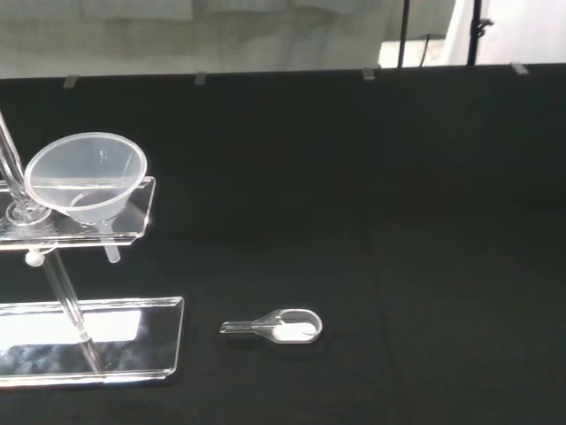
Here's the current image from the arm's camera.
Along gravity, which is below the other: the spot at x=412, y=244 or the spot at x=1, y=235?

spot at x=412, y=244

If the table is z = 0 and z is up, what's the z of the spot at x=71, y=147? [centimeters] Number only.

22.2

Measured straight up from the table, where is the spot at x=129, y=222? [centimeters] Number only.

18.2

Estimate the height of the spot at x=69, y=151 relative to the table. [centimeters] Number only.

21.9

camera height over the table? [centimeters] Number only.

47.9

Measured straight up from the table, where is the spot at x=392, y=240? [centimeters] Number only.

0.0

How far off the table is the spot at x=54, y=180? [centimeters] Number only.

20.4

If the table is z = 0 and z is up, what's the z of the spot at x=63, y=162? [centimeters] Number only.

21.2

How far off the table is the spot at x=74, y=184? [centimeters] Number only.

19.5

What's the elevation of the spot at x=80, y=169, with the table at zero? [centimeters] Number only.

20.4

